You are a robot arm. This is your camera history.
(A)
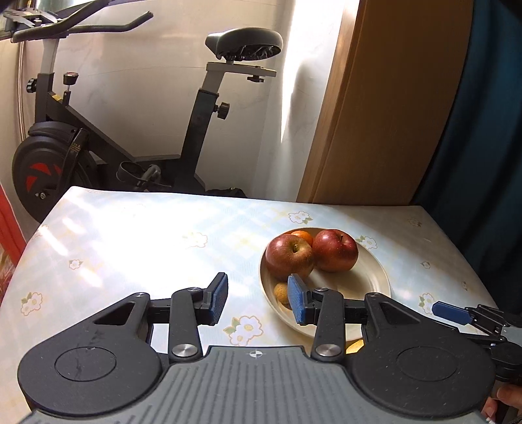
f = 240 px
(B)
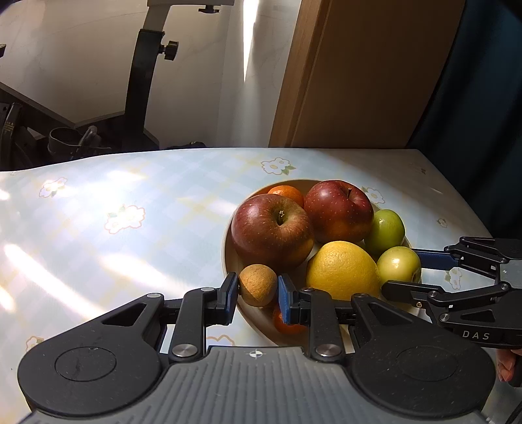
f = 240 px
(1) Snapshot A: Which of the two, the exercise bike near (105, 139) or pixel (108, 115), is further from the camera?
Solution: pixel (108, 115)
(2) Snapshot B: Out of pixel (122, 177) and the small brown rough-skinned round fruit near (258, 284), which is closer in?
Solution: small brown rough-skinned round fruit near (258, 284)
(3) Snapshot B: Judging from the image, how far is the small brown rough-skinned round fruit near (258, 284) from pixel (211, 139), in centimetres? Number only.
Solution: 98.1
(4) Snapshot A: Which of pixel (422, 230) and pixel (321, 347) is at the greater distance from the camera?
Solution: pixel (422, 230)
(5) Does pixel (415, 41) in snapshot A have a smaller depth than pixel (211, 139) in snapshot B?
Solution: Yes
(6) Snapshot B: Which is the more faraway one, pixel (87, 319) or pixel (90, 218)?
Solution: pixel (90, 218)
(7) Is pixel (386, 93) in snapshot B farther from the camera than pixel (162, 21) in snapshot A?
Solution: No
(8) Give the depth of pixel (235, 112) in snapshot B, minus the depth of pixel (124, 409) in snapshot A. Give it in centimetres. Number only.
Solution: 66.2
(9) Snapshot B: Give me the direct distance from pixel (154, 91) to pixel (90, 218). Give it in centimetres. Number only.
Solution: 75.2
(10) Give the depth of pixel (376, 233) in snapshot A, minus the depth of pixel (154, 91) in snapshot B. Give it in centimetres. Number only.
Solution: -30.9
